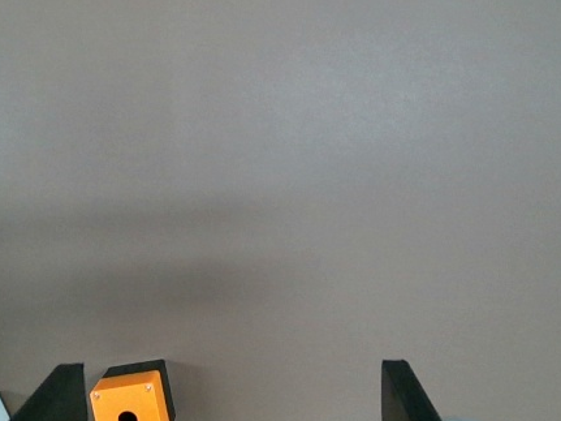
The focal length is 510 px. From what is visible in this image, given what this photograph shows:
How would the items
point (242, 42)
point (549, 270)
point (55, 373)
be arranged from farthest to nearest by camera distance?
1. point (549, 270)
2. point (242, 42)
3. point (55, 373)

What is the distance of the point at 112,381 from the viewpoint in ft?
1.91

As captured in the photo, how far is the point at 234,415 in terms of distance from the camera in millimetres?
629

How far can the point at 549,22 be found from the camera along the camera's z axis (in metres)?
0.57

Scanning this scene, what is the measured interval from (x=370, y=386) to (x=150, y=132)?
40.4 centimetres

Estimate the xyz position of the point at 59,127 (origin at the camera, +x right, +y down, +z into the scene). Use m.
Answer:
(-0.260, -0.098, 0.580)

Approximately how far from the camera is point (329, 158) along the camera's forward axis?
1.928 feet

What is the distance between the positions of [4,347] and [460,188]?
582 mm

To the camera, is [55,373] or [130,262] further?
[130,262]

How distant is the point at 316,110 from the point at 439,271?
0.788ft

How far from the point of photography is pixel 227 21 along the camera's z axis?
56.5 cm

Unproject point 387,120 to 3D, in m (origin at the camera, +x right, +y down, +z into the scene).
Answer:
(0.123, -0.104, 0.582)

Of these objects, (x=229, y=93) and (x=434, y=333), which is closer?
(x=229, y=93)

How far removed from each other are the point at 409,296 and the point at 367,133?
0.20 m

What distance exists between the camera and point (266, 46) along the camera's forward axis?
56.9cm

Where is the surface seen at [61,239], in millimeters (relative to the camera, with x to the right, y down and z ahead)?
(-262, 34, 597)

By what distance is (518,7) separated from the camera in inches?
22.26

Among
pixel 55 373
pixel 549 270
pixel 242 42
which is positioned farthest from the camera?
pixel 549 270

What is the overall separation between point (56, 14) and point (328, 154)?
0.35 m

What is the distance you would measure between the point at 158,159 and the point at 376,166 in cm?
25.6

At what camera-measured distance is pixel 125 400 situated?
1.838 feet

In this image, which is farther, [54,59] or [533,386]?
[533,386]

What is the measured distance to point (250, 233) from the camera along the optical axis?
1.965 feet
